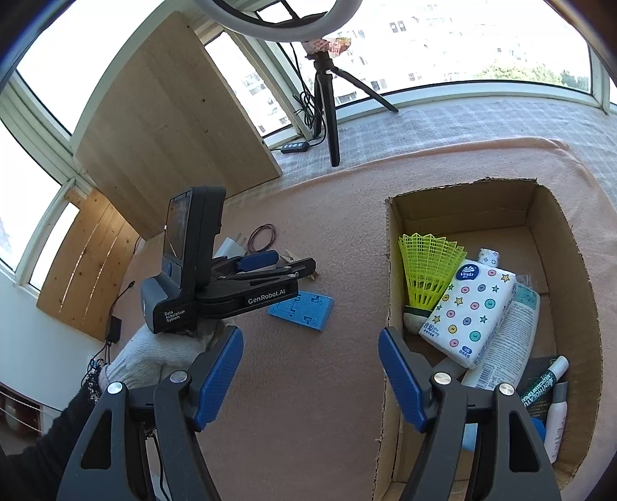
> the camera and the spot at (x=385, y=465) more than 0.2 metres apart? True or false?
False
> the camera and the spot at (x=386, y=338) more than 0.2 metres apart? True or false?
False
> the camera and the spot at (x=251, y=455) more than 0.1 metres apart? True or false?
True
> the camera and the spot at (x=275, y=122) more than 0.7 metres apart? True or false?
False
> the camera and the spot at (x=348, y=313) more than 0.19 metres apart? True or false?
True
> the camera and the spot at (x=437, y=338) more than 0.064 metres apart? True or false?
True
